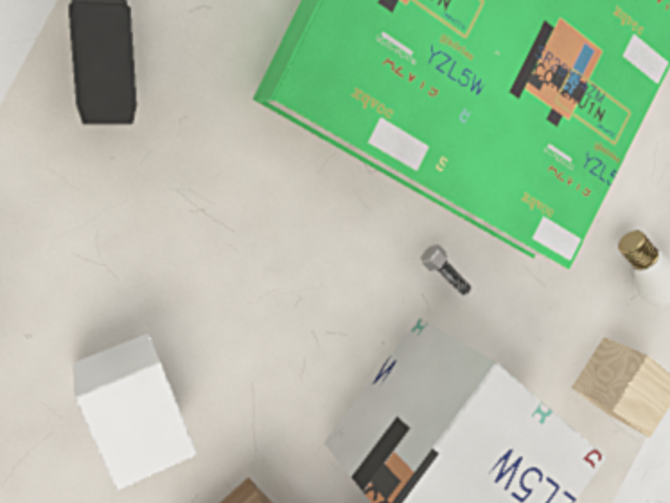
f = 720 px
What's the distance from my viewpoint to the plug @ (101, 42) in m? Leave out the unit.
0.23

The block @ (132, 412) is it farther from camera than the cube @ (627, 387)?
No

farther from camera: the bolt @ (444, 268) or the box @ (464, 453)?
bolt

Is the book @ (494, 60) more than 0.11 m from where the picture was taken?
Yes

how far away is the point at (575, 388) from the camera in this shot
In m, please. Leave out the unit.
0.35

